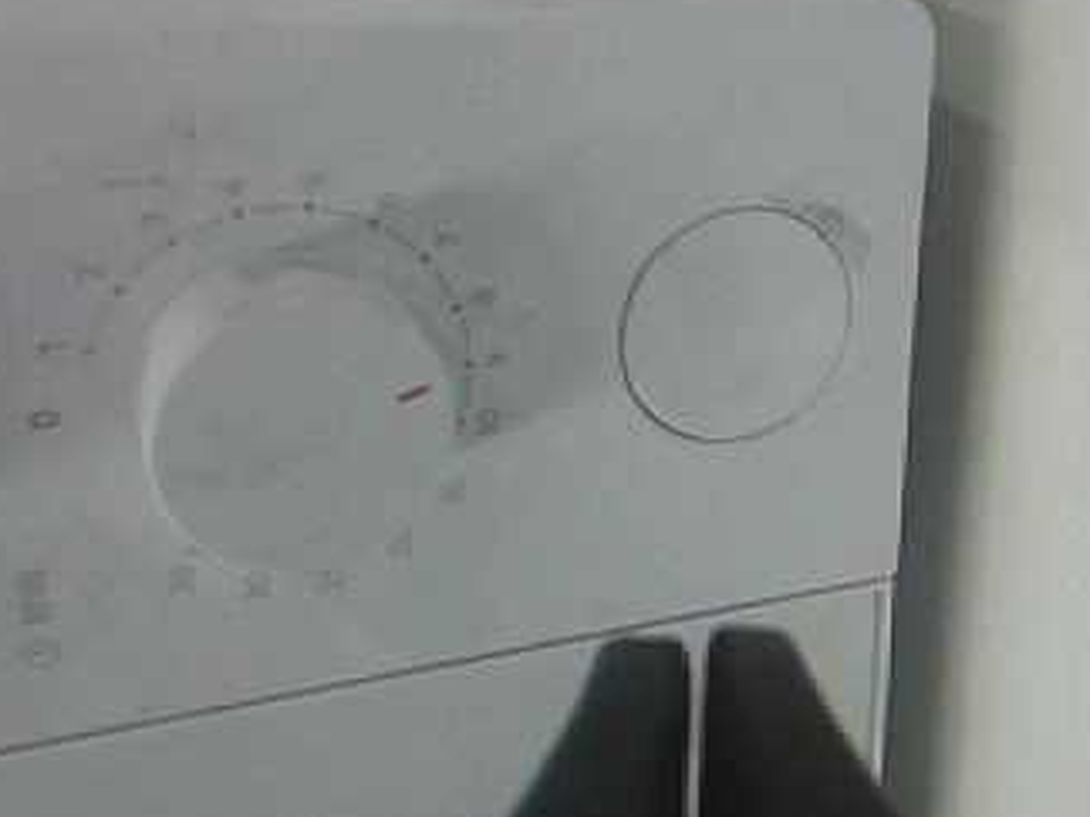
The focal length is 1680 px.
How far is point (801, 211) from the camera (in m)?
0.23
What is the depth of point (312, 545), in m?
0.20
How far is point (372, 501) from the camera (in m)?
0.21
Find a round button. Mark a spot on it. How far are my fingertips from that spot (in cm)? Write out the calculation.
Where the fingertips would meet: pixel (685, 755), depth ≈ 12.0 cm
Round button: pixel (737, 325), depth ≈ 23.5 cm
Forward = object depth − fingertip depth = 23.5 − 12.0 = 11.5 cm
Right of the fingertips ≈ 0.7 cm
Down from the fingertips ≈ -3.0 cm
Total distance = √(forward² + right² + down²) = √(11.5² + 0.7² + (-3.0)²) = 11.9 cm
